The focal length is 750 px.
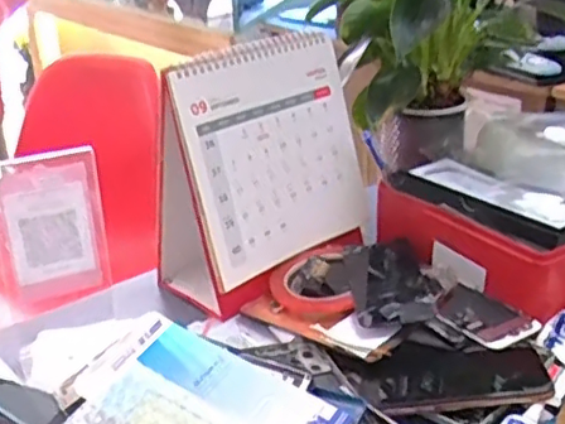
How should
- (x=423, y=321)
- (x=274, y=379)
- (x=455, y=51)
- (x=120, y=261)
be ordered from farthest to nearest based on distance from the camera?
(x=120, y=261) → (x=455, y=51) → (x=423, y=321) → (x=274, y=379)

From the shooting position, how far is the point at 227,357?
1.806 ft

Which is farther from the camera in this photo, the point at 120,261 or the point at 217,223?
the point at 120,261

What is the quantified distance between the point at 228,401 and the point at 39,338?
24.1 centimetres

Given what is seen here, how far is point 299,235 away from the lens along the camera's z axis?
73.9cm

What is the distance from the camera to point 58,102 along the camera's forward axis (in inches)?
59.59

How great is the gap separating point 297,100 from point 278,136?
0.048m

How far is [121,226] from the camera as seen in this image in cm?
157.4

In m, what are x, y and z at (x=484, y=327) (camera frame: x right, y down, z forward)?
(0.169, 0.096, 0.622)

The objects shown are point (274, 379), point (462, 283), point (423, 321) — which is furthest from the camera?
point (462, 283)

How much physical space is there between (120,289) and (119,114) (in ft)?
2.656

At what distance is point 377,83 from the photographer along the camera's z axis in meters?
0.821

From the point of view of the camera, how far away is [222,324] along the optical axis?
0.689 metres

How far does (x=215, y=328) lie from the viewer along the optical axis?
68.8cm

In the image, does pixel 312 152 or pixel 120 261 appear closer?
pixel 312 152

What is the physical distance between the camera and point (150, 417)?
0.502m

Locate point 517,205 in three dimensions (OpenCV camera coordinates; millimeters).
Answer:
(213, -6, 676)

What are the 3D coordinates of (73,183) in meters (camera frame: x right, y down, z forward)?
(-0.161, -0.022, 0.585)

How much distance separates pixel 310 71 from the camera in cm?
75.3

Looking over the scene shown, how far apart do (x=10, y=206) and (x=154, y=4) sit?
224.7 centimetres

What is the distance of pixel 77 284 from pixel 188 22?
81.26 inches

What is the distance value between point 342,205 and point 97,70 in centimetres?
82.8

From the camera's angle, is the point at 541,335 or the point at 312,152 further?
the point at 312,152
